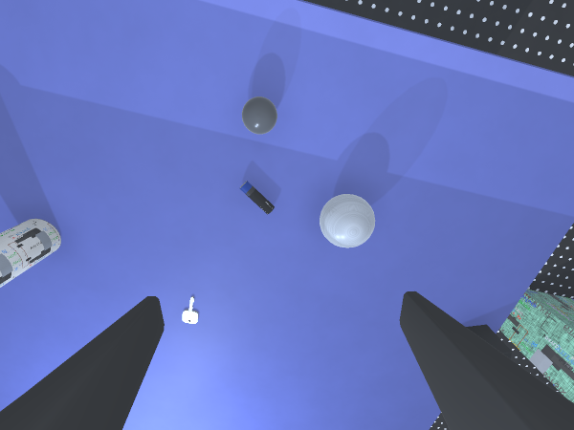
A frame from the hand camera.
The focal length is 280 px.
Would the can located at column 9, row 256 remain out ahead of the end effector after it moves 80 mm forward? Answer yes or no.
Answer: yes
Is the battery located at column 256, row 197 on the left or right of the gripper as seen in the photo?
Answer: left
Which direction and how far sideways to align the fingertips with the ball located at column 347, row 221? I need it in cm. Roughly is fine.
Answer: right 8 cm
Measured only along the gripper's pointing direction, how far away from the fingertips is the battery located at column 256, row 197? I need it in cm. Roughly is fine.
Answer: 26 cm
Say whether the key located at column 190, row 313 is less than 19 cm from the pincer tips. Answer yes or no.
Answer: no
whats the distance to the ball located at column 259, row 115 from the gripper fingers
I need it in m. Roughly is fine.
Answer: 0.24 m
